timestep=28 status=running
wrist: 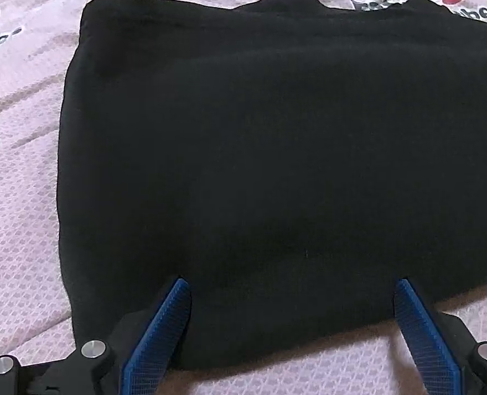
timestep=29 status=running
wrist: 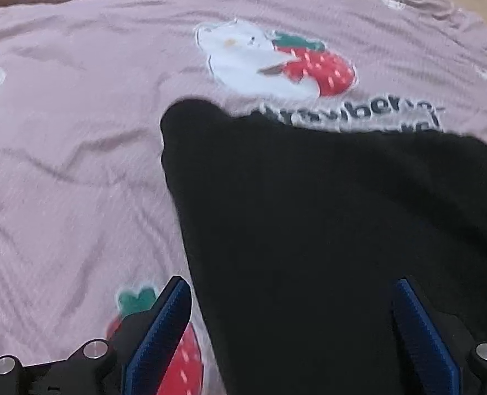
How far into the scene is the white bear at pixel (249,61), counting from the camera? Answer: 30.7 cm.
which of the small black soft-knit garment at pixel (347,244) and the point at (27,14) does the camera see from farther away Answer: The point at (27,14).
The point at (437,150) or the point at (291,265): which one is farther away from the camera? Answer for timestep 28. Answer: The point at (437,150).
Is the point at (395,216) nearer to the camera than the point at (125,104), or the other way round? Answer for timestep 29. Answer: The point at (395,216).
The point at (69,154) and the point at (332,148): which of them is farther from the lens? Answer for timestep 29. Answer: The point at (69,154).
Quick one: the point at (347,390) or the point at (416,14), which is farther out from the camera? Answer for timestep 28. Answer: The point at (416,14).
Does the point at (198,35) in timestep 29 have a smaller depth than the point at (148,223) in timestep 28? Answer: Nope.
